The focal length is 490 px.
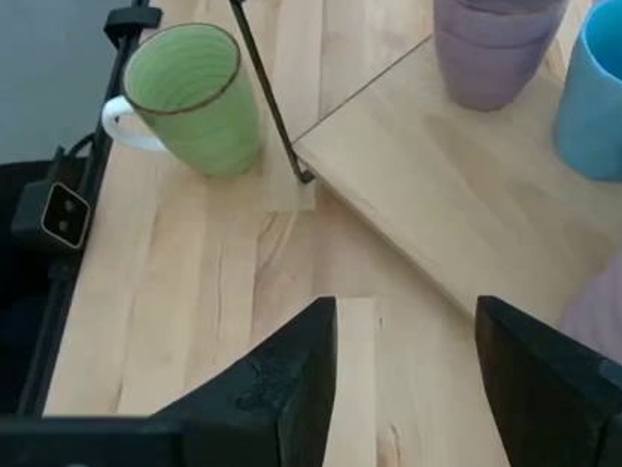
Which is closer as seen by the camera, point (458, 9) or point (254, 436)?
point (254, 436)

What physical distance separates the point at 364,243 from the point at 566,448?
32.0 cm

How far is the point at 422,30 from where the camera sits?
0.473 m

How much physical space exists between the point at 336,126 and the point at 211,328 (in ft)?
0.603

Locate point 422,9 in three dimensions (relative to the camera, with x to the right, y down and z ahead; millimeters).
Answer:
(116, -231, 487)

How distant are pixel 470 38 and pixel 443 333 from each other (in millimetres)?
205

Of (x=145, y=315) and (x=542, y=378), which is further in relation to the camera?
(x=145, y=315)

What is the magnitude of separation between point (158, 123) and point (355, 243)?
16.9 centimetres

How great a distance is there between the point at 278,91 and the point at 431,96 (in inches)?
6.21

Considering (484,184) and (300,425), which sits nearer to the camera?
(300,425)

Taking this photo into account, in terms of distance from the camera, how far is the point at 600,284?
0.760ft

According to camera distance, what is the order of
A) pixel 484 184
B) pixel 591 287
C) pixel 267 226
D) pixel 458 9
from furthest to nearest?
pixel 267 226, pixel 484 184, pixel 458 9, pixel 591 287

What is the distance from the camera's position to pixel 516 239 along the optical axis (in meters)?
0.317

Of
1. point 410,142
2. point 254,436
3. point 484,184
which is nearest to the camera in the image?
point 254,436

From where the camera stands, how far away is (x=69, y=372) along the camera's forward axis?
0.380 m

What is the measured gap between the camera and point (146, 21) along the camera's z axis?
1.764 feet

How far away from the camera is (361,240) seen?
38.5 cm

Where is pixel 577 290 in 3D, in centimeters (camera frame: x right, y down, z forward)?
(17.3, 3.7, 29.5)

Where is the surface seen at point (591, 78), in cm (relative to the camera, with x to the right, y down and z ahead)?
(16.3, -9.1, 26.3)

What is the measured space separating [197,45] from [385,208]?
191 mm

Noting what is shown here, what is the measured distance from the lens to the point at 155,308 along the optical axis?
1.285ft

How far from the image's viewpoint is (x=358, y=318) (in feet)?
1.175

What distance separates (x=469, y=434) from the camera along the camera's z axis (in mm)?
309
